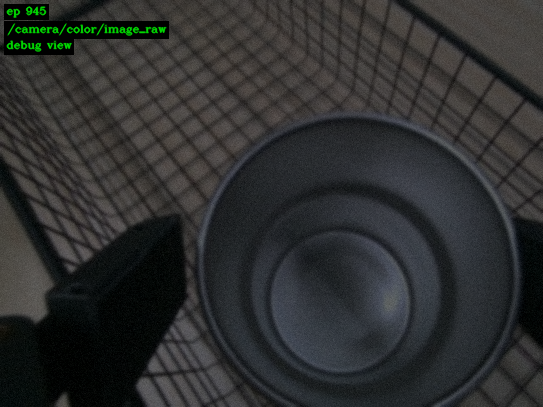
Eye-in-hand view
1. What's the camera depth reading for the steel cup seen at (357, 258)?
Roughly 11 cm.
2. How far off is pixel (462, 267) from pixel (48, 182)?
Roughly 21 cm.
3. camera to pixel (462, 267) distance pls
Roughly 10 cm.
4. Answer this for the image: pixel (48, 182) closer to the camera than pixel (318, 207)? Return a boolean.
False
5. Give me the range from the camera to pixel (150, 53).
Roughly 24 cm.
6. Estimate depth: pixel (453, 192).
Roughly 10 cm.
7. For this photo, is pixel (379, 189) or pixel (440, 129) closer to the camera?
Pixel (379, 189).
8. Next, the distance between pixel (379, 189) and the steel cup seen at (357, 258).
Roughly 2 cm.
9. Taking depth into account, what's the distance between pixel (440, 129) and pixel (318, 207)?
Roughly 12 cm.
